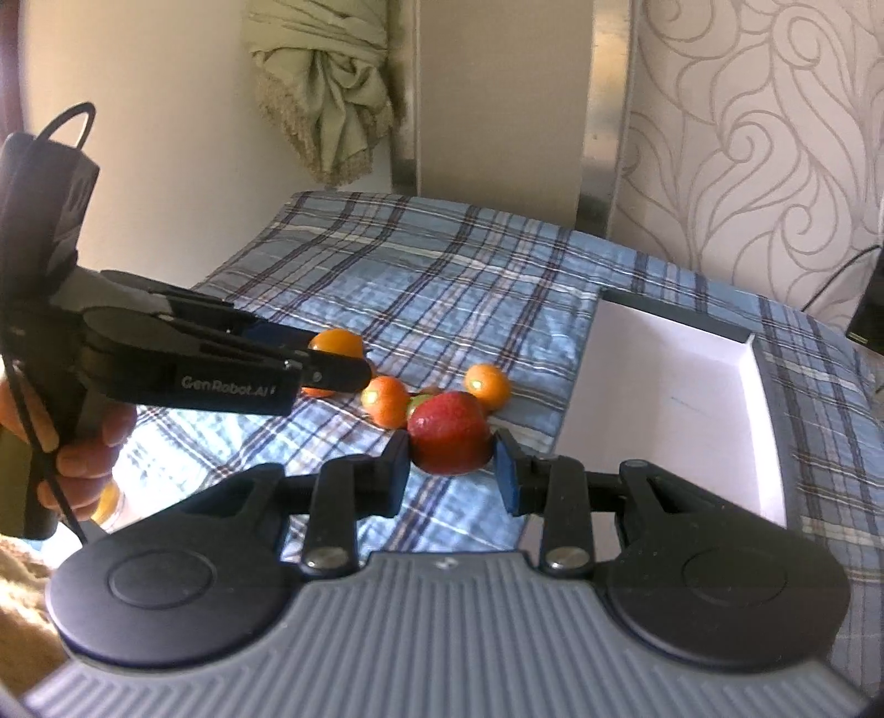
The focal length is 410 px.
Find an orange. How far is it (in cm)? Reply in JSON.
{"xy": [486, 382], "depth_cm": 30.1}
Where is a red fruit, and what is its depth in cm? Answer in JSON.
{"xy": [449, 432], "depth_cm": 13.7}
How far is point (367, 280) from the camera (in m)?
0.466
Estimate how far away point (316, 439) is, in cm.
27.6
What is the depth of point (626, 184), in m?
0.589
